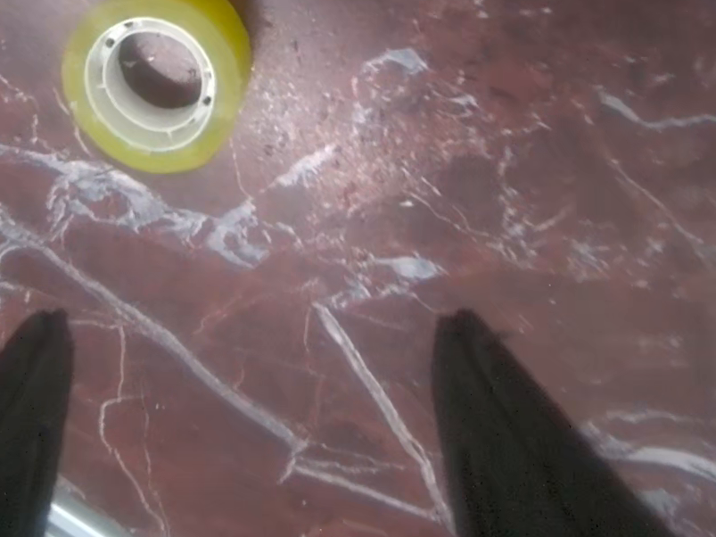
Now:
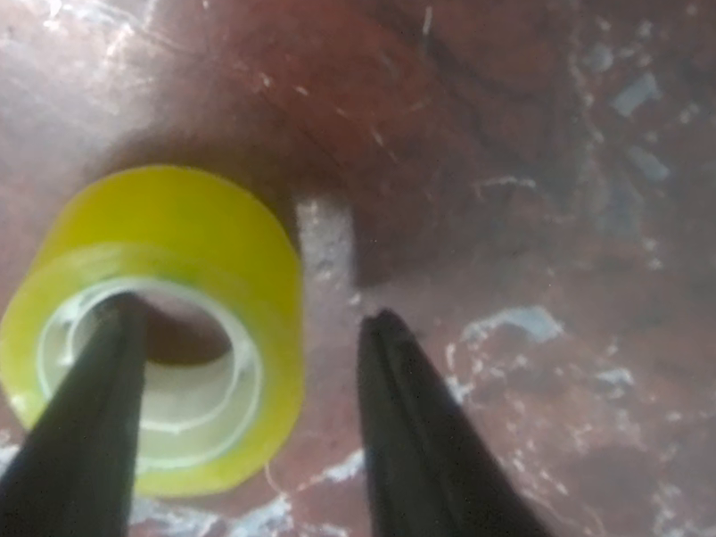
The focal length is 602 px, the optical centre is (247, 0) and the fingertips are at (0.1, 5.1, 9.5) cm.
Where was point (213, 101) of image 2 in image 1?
out of view
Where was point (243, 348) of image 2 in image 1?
[207, 72]
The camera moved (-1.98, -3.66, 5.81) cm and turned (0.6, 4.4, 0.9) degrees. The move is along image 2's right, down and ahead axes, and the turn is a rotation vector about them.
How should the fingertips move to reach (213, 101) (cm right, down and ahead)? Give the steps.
In image 1: out of view, so can't triangulate
Estimated depth ≈ 9.7 cm
Right of the camera = (x − centre x) × depth / focal length = (213 − 247) × 9.7 / 602 = -0.5 cm
Down from the camera = (y − centre y) × depth / focal length = (101 − 0) × 9.7 / 602 = 1.6 cm
Offset = (right, down, depth) − fingertips = (-0.5, 1.6, 9.7) − (0.1, 5.1, 9.5) = (-0.6, -3.5, 0.2) cm
If I closed now, would that point be between the fingertips? no
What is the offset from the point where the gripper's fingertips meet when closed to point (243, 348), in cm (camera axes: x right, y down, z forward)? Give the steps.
In image 1: (207, 72)
Lens distortion: small
Corrected for the turn = (207, 72) rotated by (-0.6, -4.4, -0.9) degrees = (161, 80)
Disparity in y = 80 − 348 = -268 px
Pixels from centre = 80 − 0 = 80 px
Depth = (focal length × move down − pixels from centre × move ahead) / disparity = (602 × (-3.66) − 80 × 5.81) / (-268) = (-2203.32 − 464.8) / (-268) = -2668.12 / (-268) = 10.0 cm
Right of the camera ≈ -0.1 cm
Down from the camera ≈ 5.4 cm
Offset = (right, down, depth) − fingertips = (-0.1, 5.4, 10.0) − (0.1, 5.1, 9.5) = (-0.2, 0.3, 0.5) cm
If I closed now, would that point be between the fingertips? yes
